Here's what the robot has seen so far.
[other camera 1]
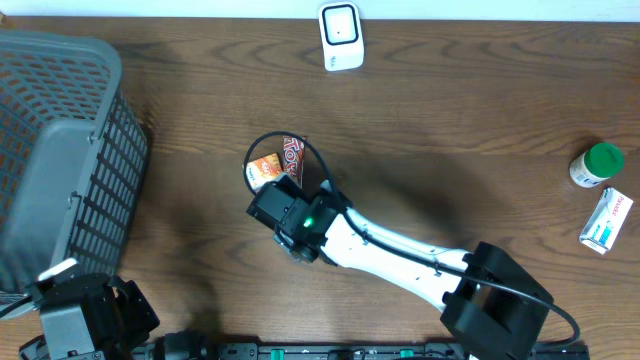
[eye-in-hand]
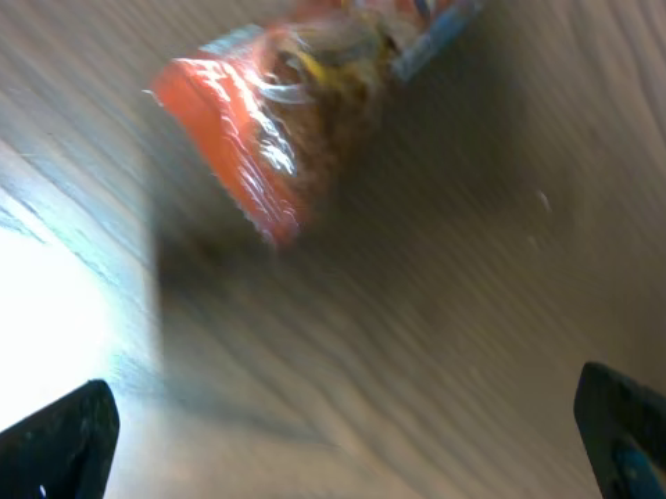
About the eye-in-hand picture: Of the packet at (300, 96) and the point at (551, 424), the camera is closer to the packet at (300, 96).
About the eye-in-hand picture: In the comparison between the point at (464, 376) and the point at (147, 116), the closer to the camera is the point at (147, 116).
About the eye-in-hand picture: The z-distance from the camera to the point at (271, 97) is 0.117 meters.
